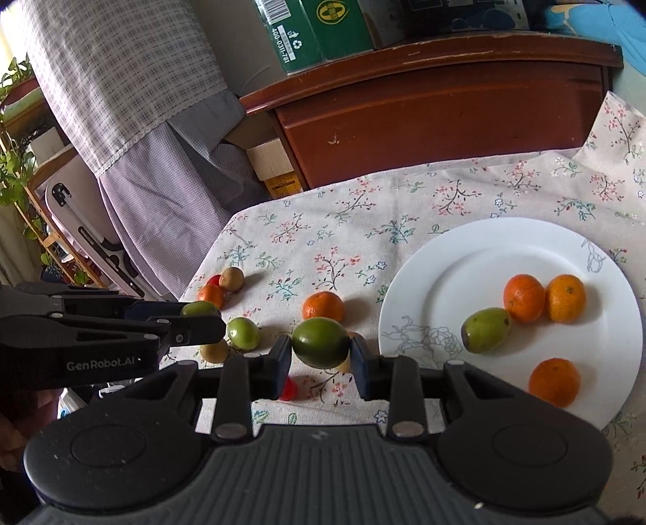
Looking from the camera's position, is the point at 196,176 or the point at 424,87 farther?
the point at 196,176

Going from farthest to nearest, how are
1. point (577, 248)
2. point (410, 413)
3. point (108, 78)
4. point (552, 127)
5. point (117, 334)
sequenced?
point (108, 78), point (552, 127), point (577, 248), point (117, 334), point (410, 413)

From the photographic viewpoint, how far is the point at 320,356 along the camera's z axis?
137mm

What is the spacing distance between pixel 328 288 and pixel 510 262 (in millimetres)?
165

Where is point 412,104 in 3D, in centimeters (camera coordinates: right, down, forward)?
(10.8, -19.2, 29.5)

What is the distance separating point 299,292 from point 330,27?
0.28 metres

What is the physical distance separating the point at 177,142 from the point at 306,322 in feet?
1.64

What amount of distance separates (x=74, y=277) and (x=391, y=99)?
1.07 m

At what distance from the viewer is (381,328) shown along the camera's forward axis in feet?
0.68

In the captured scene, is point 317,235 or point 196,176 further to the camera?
point 196,176

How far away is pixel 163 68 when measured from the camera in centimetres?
41.6

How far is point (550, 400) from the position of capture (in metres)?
0.12

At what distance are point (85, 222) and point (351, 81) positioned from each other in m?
0.71

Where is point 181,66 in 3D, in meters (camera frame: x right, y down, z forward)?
(-0.271, -0.404, 0.446)

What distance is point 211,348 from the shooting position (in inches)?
9.75

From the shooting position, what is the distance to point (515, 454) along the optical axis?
0.04 metres

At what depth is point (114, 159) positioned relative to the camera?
47.0 centimetres

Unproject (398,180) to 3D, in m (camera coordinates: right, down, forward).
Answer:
(0.098, -0.113, 0.351)

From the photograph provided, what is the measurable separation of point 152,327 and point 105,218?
71.5 cm

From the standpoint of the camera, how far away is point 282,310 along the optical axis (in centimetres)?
28.1

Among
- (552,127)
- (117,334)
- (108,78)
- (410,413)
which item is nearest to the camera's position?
(410,413)

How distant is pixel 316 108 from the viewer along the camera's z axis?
1.083 feet

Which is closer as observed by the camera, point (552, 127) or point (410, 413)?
point (410, 413)
